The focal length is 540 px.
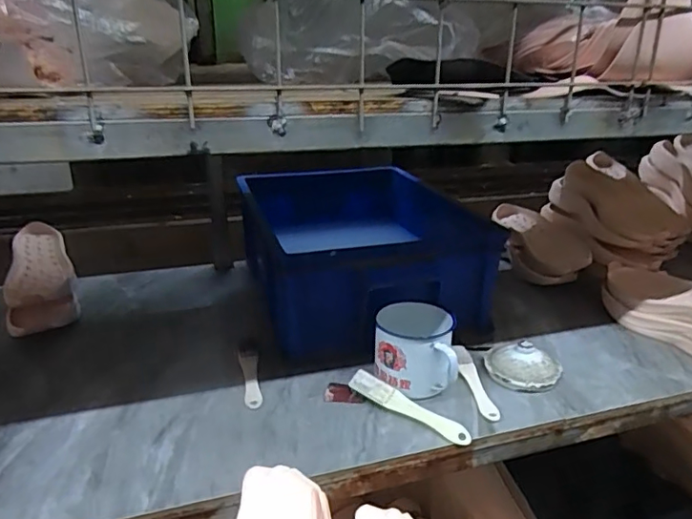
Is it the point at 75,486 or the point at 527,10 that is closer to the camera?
the point at 75,486

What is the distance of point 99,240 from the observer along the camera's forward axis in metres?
1.767

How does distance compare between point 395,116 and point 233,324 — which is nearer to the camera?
point 395,116

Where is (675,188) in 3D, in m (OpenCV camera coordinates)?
(0.796, -0.172, 1.296)

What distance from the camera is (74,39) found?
444 mm

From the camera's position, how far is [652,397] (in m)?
0.711

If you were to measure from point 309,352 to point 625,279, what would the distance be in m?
0.579

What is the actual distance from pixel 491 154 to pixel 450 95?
6.850ft

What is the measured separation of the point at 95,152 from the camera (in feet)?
1.328

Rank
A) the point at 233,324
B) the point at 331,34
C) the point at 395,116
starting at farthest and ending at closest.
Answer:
the point at 233,324 > the point at 331,34 > the point at 395,116

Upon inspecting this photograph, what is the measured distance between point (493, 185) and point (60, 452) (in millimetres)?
2277

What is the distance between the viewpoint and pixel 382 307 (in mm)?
745

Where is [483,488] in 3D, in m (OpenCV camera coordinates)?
(0.298, 0.497, 1.170)

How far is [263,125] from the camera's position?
43.1cm

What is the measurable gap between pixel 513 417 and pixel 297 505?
1.673 feet

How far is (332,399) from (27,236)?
2.362 feet

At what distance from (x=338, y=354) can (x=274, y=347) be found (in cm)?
9.1

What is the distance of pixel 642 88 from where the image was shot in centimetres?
51.6

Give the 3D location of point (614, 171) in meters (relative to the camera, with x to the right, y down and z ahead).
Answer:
(0.621, -0.204, 1.245)

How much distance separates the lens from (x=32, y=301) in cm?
85.2

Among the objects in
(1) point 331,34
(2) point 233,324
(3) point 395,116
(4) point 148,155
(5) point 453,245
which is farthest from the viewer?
(2) point 233,324

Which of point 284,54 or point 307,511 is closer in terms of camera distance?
point 307,511

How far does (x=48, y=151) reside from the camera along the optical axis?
40.1 centimetres
